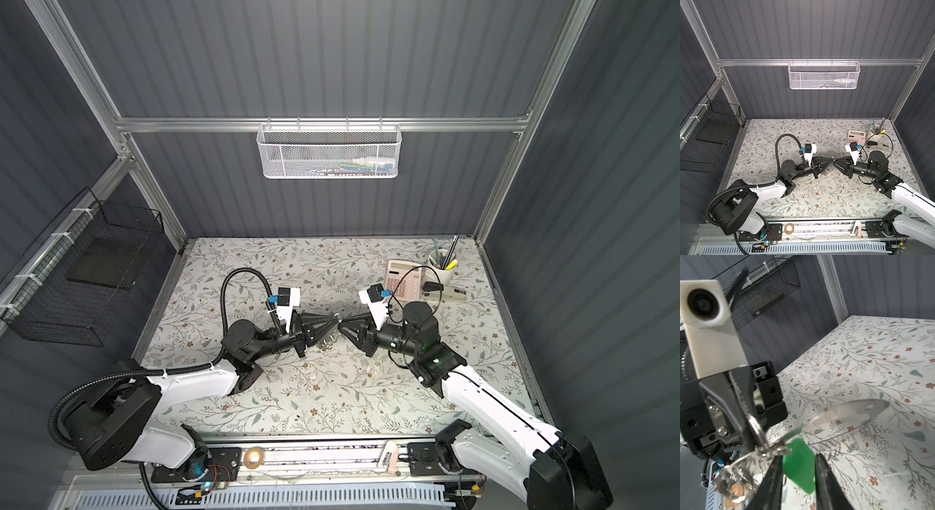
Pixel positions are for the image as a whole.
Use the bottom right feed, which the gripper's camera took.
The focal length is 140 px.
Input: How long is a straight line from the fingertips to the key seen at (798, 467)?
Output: approx 0.005 m
